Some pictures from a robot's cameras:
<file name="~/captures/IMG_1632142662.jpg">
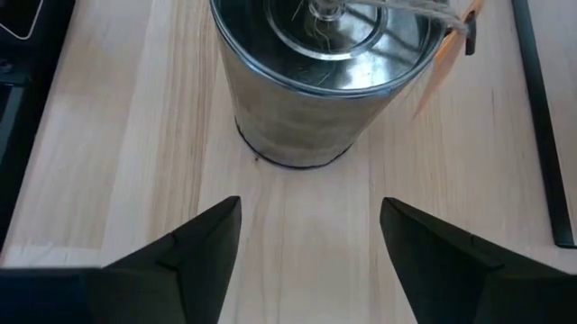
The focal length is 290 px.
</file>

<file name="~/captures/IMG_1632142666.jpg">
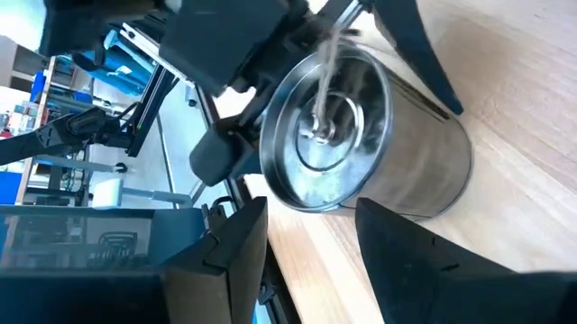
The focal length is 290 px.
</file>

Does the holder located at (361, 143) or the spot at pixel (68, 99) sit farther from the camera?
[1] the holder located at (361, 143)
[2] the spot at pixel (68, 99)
[2]
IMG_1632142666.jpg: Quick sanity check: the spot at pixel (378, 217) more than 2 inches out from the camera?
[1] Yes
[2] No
[1]
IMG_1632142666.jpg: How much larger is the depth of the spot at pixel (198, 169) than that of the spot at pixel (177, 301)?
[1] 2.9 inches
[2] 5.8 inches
[2]
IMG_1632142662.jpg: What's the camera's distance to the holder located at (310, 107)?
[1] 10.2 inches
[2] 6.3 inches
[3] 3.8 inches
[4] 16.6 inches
[3]
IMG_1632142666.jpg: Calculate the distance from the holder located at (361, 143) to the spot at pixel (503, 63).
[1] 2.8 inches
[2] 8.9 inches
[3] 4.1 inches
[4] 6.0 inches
[3]
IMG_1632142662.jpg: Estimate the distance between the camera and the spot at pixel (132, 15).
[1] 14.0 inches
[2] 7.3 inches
[2]
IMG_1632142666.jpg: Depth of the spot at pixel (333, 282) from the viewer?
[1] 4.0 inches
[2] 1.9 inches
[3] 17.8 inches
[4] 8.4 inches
[4]
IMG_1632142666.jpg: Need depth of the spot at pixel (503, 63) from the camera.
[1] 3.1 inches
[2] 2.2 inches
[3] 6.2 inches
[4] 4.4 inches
[3]
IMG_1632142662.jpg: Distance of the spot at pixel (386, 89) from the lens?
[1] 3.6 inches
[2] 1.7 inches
[1]
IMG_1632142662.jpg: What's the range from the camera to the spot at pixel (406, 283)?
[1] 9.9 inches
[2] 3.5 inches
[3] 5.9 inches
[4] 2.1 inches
[2]
